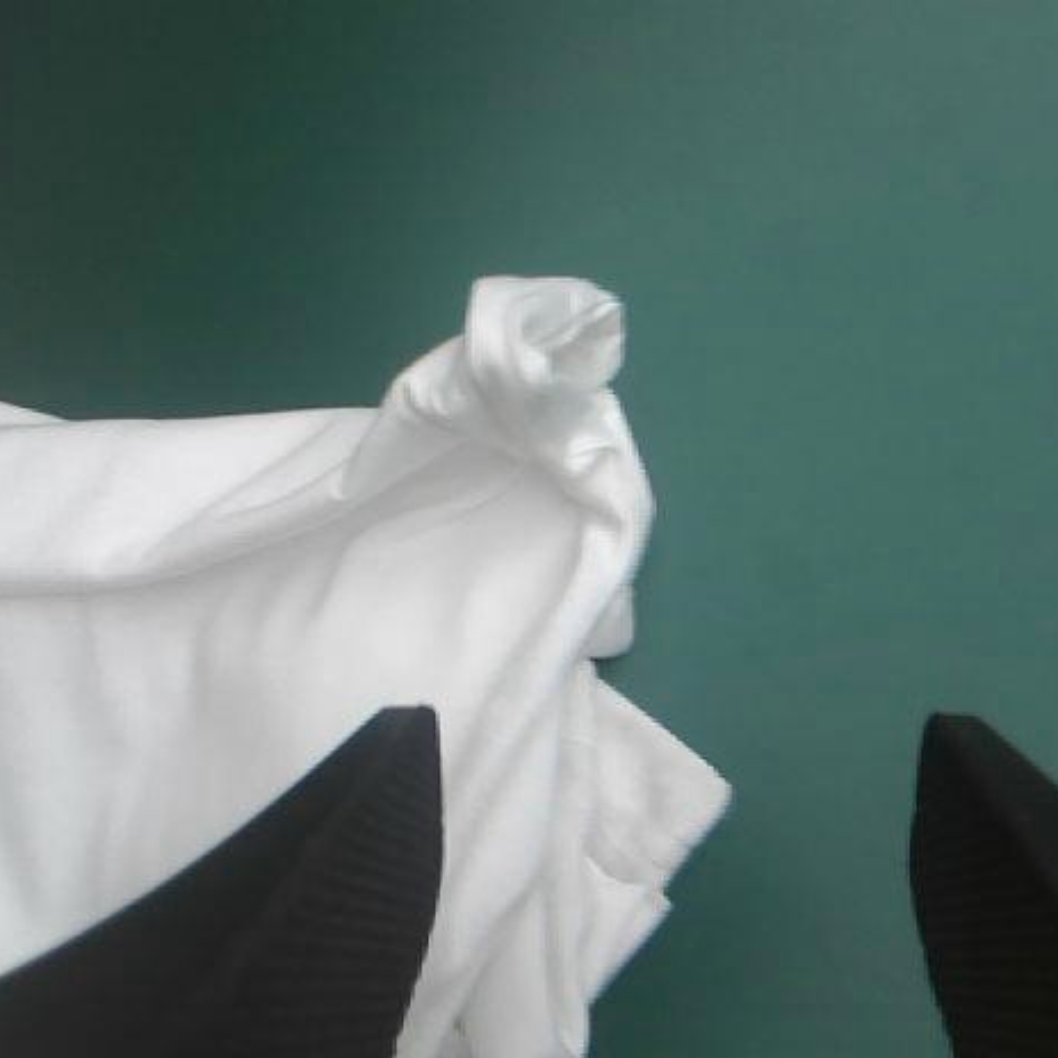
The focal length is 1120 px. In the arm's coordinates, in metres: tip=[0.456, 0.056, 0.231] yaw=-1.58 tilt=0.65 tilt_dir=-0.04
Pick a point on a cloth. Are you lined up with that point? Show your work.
Cloth: at (185, 603)
Where the gripper would land, going straight down: (652, 812)
Offset right in the picture ~ -0.104 m
Offset up in the picture ~ 0.043 m
Picture right, in the arm's axes = (cos(yaw), sin(yaw)) = (cos(-1.58), sin(-1.58)) = (-0.009, -1.000)
Picture up, in the arm's axes = (-sin(yaw), cos(yaw)) = (1.000, -0.009)
Move = offset right * picture right + offset up * picture up = -0.104 * (-0.009, -1.000) + 0.043 * (1.000, -0.009) = (0.044, 0.104) m
Goal = tip + move = (0.456, 0.056) + (0.044, 0.104) = (0.500, 0.160) m
Length of the move = sqrt(0.044**2 + 0.104**2) = 0.113 m
Lined up (within 0.02 m)? 0.113 >= 0.02, so no
